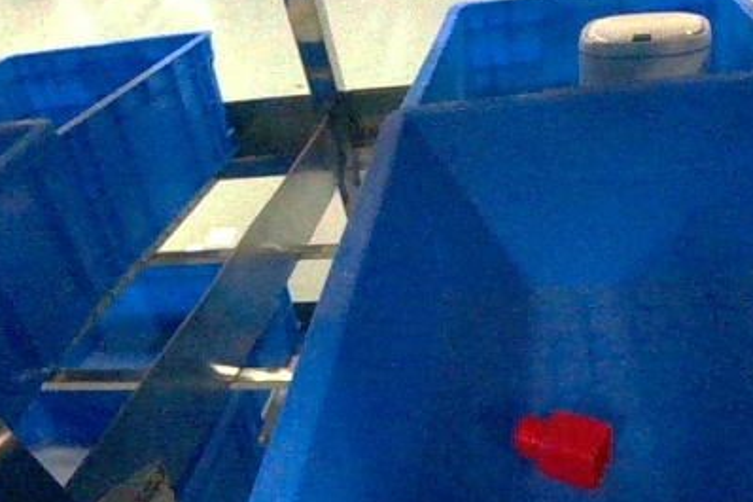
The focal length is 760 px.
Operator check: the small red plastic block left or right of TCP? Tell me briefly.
Right, no doubt.
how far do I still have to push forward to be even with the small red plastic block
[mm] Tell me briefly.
Around 287 millimetres to go.
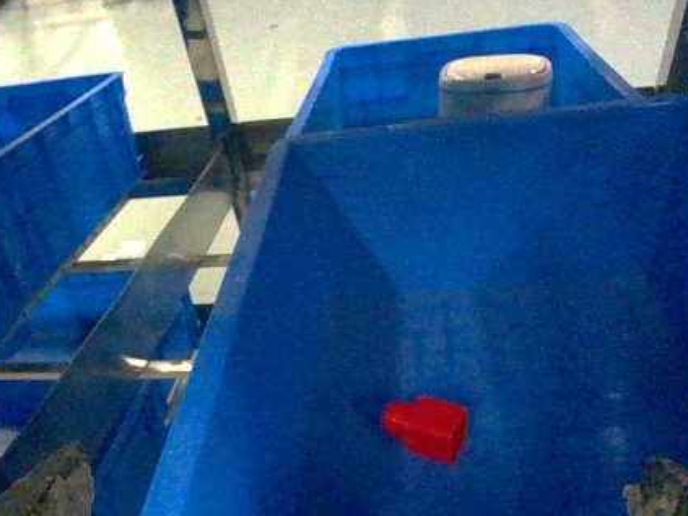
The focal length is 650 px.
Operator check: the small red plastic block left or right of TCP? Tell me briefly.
Right, no doubt.
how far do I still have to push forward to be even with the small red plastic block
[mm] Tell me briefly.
Around 290 millimetres to go.
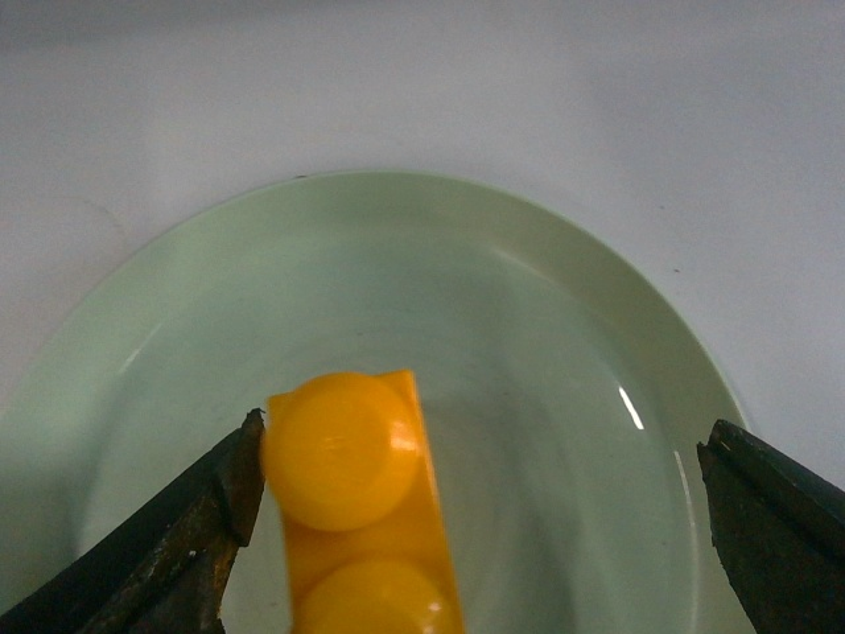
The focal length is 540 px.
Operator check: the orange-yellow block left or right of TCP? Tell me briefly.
Left, no doubt.
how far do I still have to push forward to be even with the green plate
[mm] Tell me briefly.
Around 44 millimetres to go.
